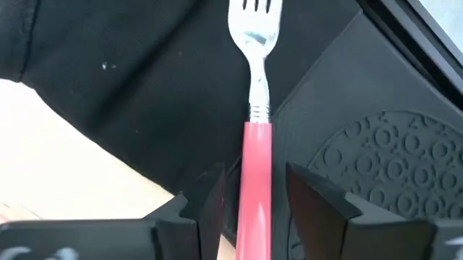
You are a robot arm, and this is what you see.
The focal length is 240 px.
(1) Question for the scene: gripper goes 5 cm ahead in its facing direction — is the fork still beyond it?
Solution: nope
(2) How much higher or lower than the tool line is the fork, as seen by the wrist camera? A rough figure will do.
Solution: up 7 cm
